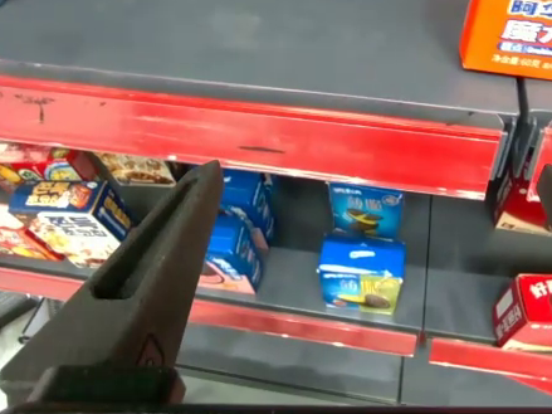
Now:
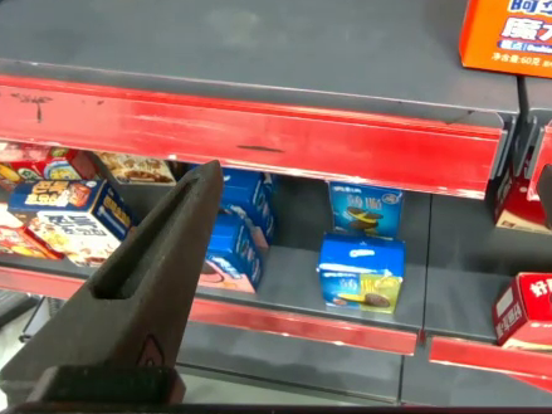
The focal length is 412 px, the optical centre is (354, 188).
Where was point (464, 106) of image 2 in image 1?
[464, 107]
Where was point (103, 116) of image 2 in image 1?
[105, 117]
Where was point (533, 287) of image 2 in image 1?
[533, 288]
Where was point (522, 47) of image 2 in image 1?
[522, 49]
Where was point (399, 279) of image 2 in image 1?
[399, 281]
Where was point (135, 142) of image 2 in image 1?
[135, 143]
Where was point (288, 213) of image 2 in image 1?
[288, 214]
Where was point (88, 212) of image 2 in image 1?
[89, 213]
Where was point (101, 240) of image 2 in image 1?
[101, 242]
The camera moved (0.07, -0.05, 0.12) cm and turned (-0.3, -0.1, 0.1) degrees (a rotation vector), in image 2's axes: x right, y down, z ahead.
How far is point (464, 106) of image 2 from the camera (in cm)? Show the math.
Match in image 1: (464, 107)
Lens distortion: small
Without the rotation = (464, 107) rotated by (0.3, 0.1, -0.1) degrees = (465, 105)
Shift in x = 465 - 464 = 1 px, too small to triangulate
Estimated depth ~ 20.3 cm
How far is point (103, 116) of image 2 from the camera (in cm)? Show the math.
Match in image 1: (105, 117)
Lens distortion: small
Without the rotation = (105, 117) rotated by (0.3, 0.1, -0.1) degrees = (106, 115)
Shift in x = 106 - 103 = 3 px, too small to triangulate
Estimated depth ~ 23.6 cm
